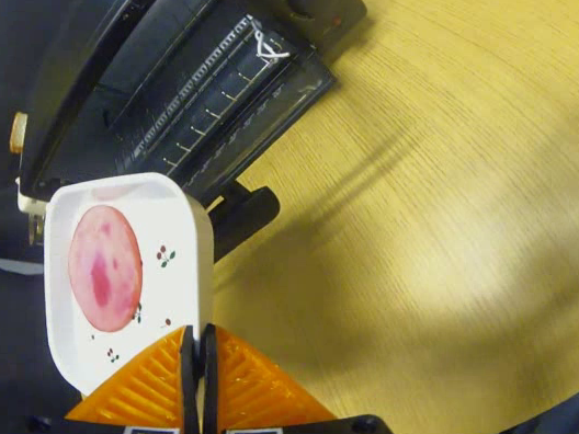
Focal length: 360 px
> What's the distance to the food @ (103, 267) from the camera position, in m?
around 0.174m
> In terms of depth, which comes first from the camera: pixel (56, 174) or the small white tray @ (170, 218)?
the small white tray @ (170, 218)
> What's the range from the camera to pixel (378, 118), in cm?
around 26.3cm
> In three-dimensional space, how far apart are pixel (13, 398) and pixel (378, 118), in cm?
around 91.0cm
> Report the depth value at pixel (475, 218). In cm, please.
around 22.1cm
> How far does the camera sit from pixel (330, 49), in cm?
around 27.5cm
